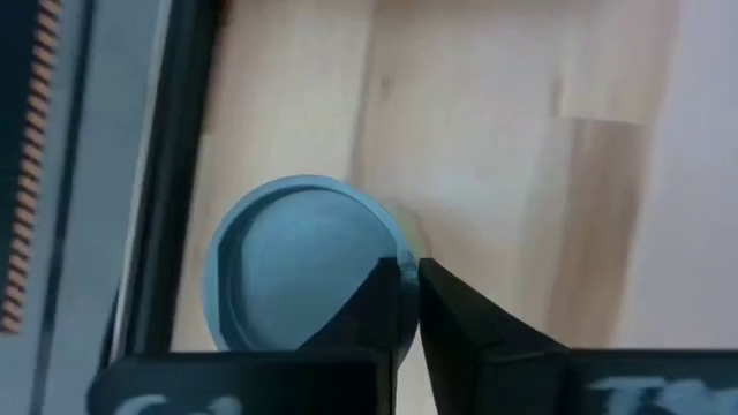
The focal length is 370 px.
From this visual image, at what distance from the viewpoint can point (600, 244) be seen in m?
0.159

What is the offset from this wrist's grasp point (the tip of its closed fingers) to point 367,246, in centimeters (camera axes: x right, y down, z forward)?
(-1.2, -0.9, 0.1)

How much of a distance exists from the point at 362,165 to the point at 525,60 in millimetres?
89

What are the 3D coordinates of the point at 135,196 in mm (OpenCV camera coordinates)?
(-138, -8, 216)

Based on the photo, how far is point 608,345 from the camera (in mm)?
158

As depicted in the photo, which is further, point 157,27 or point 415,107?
point 157,27

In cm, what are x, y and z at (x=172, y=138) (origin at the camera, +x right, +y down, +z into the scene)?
(-11.2, -4.0, 20.7)

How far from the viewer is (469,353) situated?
62 millimetres

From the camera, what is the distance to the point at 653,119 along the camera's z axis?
0.153 m

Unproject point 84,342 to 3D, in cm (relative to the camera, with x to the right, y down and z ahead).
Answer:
(-19.3, 8.8, 24.7)

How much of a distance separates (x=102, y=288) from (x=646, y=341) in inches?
11.94

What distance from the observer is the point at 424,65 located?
0.180 metres

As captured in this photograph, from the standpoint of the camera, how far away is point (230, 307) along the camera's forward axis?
0.119 metres

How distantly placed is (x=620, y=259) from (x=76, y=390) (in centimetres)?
33.4

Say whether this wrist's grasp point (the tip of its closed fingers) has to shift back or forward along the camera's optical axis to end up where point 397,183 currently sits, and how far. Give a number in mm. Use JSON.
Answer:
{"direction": "forward", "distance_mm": 76}

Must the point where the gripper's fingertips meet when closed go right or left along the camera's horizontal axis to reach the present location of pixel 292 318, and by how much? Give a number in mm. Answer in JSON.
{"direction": "left", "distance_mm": 35}

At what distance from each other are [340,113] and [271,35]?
0.062m

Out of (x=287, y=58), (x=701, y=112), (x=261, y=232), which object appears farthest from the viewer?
(x=287, y=58)

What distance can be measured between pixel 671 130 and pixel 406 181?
11.2 centimetres

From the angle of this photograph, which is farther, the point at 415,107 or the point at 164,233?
the point at 164,233

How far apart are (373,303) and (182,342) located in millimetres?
197

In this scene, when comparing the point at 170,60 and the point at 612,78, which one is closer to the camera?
the point at 612,78

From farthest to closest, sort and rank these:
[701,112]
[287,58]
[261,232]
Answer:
[287,58] → [701,112] → [261,232]

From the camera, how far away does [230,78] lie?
0.698ft

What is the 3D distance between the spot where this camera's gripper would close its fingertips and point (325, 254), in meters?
0.025

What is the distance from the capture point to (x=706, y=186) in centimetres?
14.8

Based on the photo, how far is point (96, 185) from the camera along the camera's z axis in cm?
24.0
